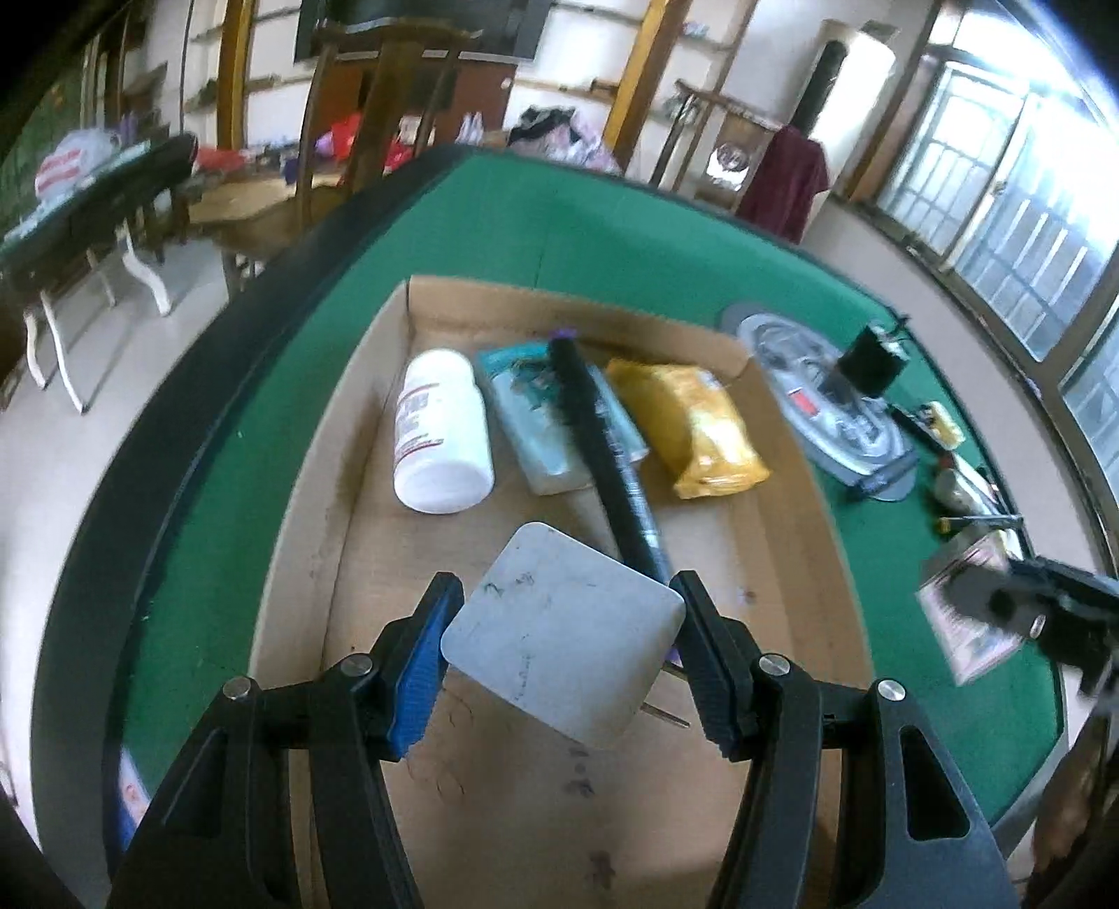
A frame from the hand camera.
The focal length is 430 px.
Q: The yellow snack packet: which way does the white bottle have to move to get there, right or left?
A: right
Q: On screen, must the white bottle move down or up to reach the cardboard box at (510, 815)?
A: down
Q: The yellow snack packet is the target. Does the cardboard box at (510, 815) need to go farther from the camera or closer to it to reach it? Answer with one word.
A: farther
Q: Is the 0.5 inches finger gap wide enough to fit the white bottle?
A: No.
Q: Imagine someone sliding the cardboard box at (510, 815) over to the yellow snack packet. Right or left, in the image?
A: right
